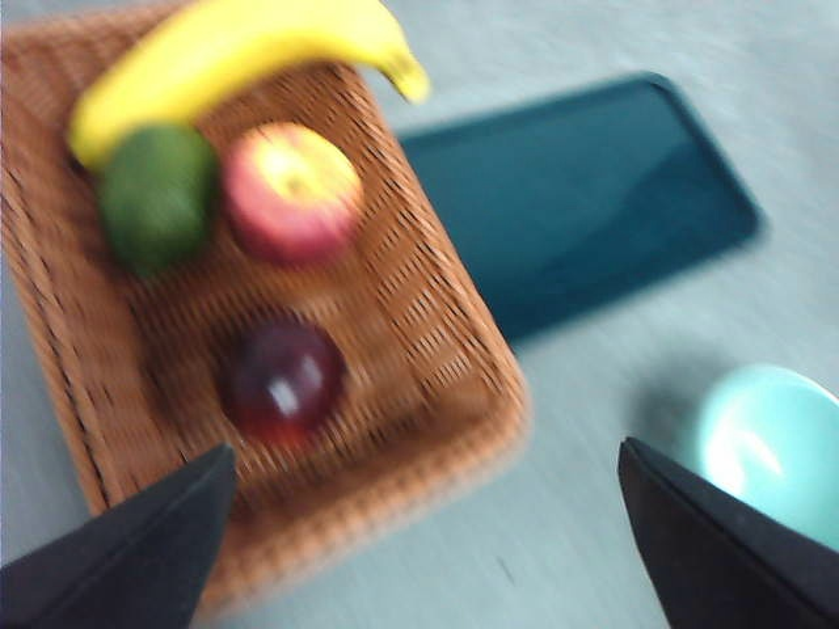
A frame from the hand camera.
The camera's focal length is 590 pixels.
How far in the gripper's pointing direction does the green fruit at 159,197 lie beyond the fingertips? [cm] 18.7cm from the fingertips.
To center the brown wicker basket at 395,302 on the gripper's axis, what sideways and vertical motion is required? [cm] The alignment correction needed for the brown wicker basket at 395,302 in the gripper's frame is 2.1cm to the left and 4.2cm down.
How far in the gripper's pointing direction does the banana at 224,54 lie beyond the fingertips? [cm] 23.9cm from the fingertips.
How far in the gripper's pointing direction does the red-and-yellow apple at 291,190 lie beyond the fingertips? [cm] 19.2cm from the fingertips.
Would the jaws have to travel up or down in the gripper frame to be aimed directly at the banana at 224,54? To aim directly at the banana at 224,54, the end effector must shift, in its own frame, up.
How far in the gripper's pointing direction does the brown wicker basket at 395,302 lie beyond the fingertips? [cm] 22.0cm from the fingertips.
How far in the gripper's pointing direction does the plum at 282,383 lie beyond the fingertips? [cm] 13.3cm from the fingertips.
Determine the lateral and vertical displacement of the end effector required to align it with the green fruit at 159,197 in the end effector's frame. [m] The alignment correction needed for the green fruit at 159,197 in the tool frame is 0.132m to the left and 0.023m up.
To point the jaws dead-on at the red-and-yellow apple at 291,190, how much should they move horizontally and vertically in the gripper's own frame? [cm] To line the gripper up with the red-and-yellow apple at 291,190 in its own frame, it should move 6.9cm to the left and 2.6cm up.
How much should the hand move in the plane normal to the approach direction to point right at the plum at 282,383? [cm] The alignment correction needed for the plum at 282,383 in gripper coordinates is 6.6cm to the left and 5.0cm down.
